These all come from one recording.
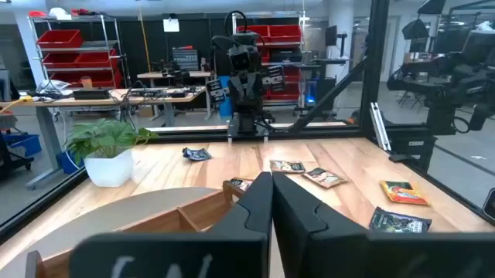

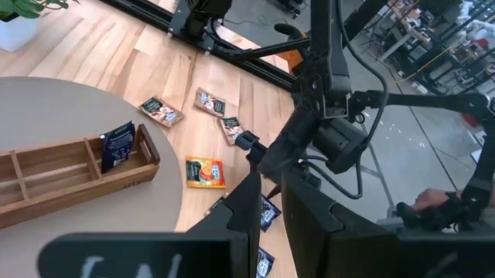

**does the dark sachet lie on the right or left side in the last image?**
left

